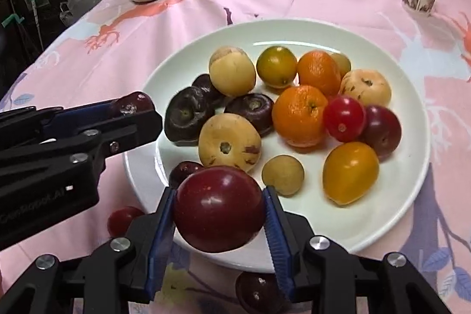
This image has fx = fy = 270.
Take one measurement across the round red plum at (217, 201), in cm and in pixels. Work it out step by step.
Actual span ≈ 3.6 cm
Opposite edges: (214, 166), (222, 252)
Apparent span = √((222 − 214)² + (252 − 166)²) = 86 px
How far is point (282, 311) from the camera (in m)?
0.14
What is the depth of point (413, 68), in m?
0.23
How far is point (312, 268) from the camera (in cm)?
7.0
